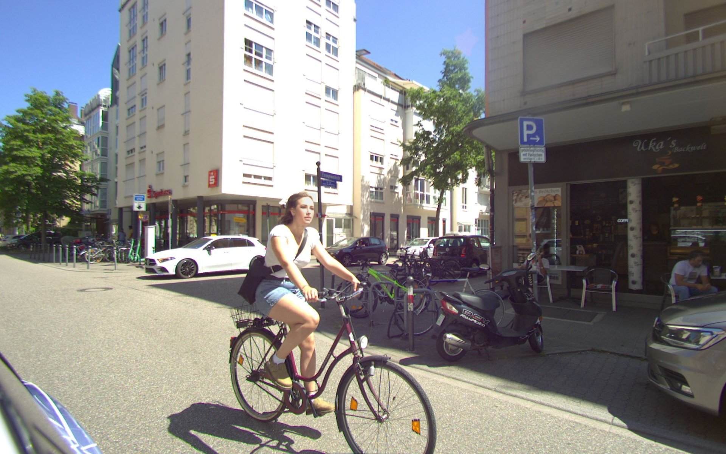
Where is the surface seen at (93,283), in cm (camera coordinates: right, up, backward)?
(-789, -169, -1130)

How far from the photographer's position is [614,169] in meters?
7.63

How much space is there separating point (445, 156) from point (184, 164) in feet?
59.4

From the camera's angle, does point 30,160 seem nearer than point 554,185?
No

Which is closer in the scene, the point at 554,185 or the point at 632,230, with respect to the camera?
the point at 554,185

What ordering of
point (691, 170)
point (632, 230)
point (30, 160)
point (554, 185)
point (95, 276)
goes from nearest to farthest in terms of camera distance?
point (691, 170) → point (554, 185) → point (632, 230) → point (95, 276) → point (30, 160)

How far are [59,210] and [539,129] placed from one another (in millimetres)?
35586

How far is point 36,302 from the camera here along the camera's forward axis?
7.82m

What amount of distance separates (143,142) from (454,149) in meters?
21.6

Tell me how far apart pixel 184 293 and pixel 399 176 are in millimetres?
24098

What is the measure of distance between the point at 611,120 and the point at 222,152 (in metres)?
15.8

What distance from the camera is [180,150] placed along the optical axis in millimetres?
21115

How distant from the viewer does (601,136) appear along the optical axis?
497cm

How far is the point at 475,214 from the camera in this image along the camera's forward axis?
134 ft

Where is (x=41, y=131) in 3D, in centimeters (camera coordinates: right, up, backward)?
(-2509, 727, -2998)

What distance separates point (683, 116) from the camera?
6.70 meters

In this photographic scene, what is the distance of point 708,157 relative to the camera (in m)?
6.73

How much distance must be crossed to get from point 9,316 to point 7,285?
5.88 meters

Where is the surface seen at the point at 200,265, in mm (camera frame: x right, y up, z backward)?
(-5177, -1270, -12478)

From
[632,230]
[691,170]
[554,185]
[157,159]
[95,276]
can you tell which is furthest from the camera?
[157,159]

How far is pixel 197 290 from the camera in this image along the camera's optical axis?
9.93 metres

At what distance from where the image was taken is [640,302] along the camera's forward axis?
24.3ft

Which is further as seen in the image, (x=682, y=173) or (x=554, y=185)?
(x=554, y=185)
